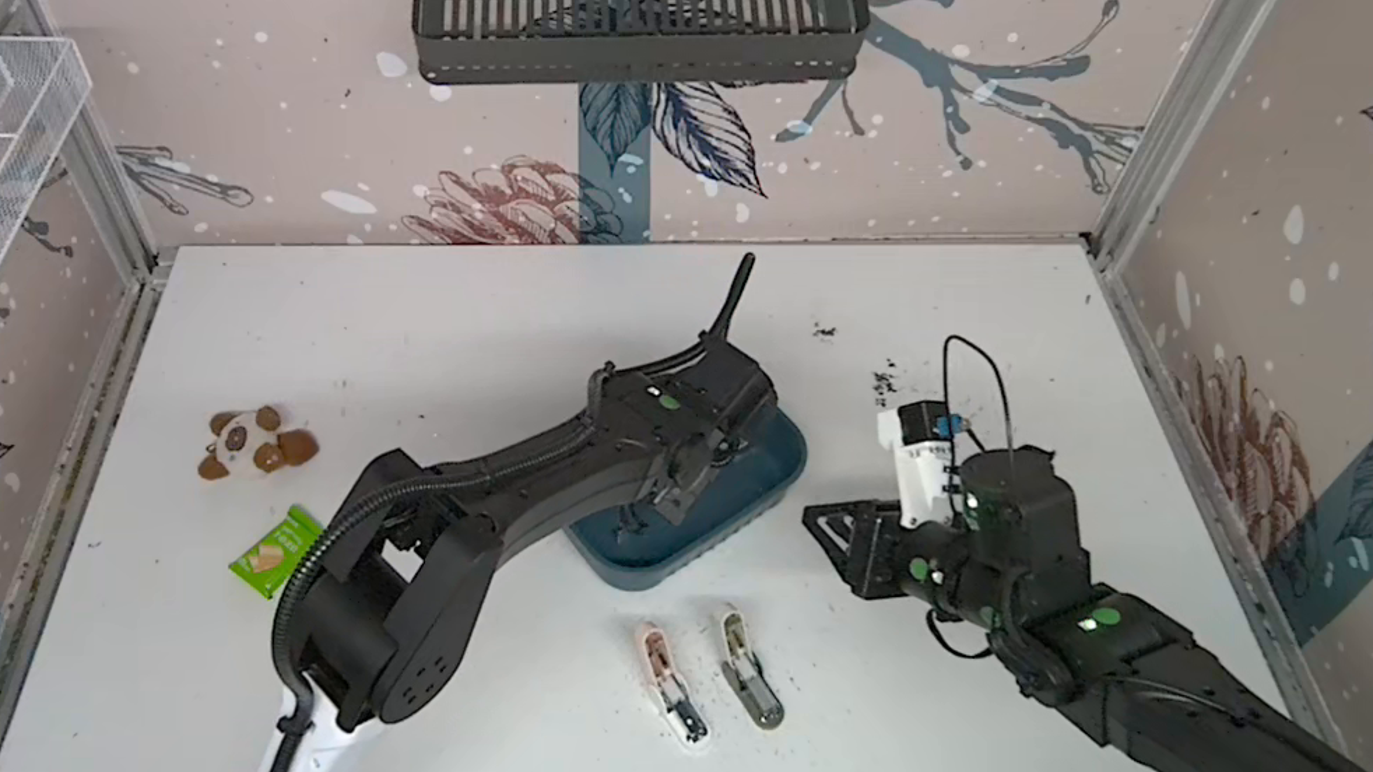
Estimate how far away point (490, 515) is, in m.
0.567
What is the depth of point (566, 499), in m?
0.626
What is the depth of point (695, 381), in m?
0.789
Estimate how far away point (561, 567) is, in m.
0.973
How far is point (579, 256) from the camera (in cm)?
126.6
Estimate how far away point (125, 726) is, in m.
0.878
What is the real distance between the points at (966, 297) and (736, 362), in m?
0.514
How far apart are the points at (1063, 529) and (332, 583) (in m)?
0.447
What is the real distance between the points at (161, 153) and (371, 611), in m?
0.799
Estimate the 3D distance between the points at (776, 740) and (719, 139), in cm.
65.1
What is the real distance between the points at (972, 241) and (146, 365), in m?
1.003
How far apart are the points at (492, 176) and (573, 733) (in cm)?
63.5
